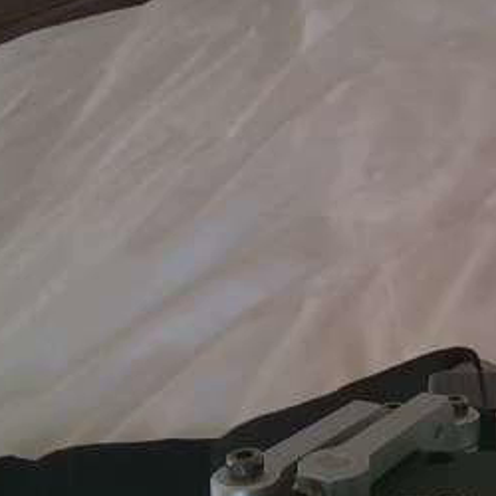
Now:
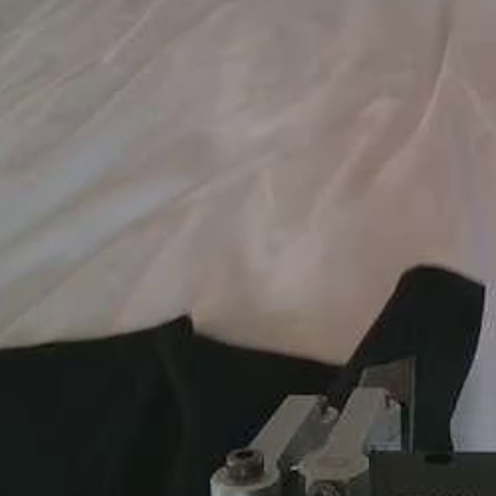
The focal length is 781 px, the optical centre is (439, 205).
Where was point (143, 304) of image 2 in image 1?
[261, 403]
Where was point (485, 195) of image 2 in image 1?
out of view
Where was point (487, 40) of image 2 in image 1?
out of view
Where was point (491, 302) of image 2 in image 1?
out of view
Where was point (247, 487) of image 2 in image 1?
on the gripper
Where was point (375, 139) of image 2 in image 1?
out of view
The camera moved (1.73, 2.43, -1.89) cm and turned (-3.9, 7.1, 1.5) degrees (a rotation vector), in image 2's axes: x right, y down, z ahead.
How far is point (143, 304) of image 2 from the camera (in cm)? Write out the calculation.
Same point in image 1: (261, 403)
Lens distortion: small
With the camera's turn undone = (261, 403) rotated by (3.9, -7.1, -1.5) degrees = (164, 359)
Shift in y = 359 - 304 = 55 px
Pixels from centre = 359 - 205 = 154 px
Depth = (focal length × move down - pixels from centre × move ahead) / shift = (781 × 2.43 - 154 × (-1.89)) / 55 = (1897.83 - (-291.06)) / 55 = 2188.89 / 55 = 39.8 cm
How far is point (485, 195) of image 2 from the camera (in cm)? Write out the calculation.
Same point in image 1: out of view, so can't triangulate
Depth by eye ≈ 37.1 cm
